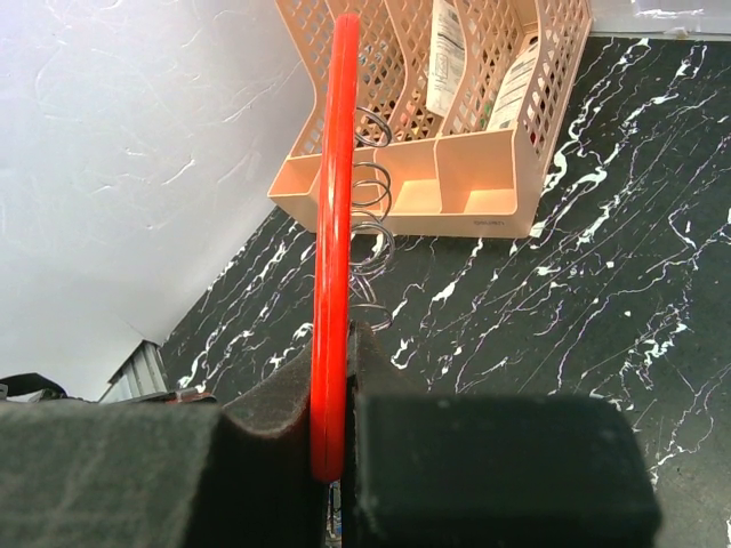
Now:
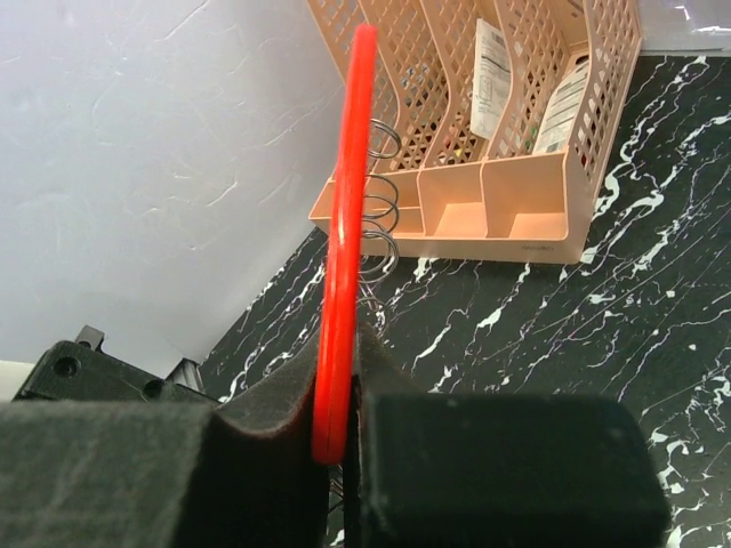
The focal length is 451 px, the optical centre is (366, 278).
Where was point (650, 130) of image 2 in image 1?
[596, 109]
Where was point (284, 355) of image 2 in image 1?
[246, 334]
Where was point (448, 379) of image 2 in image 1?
[404, 351]
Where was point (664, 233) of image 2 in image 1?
[606, 207]
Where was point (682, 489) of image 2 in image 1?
hidden
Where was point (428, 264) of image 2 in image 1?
[387, 240]
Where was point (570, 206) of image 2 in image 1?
[519, 181]
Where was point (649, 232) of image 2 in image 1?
[592, 206]
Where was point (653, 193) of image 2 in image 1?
[598, 169]
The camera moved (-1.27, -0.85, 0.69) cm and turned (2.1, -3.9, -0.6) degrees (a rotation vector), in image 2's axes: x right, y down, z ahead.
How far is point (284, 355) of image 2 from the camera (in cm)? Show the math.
Match in image 1: (246, 334)
Lens distortion: small
Corrected for the turn = (246, 334) rotated by (-2.1, 3.9, 0.6) degrees = (277, 349)
Shift in x = 277 - 284 = -7 px, too small to triangulate
Estimated depth ≈ 62.5 cm
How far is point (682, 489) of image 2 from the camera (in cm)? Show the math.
Match in image 1: hidden, so can't triangulate
Estimated depth ≈ 29.8 cm
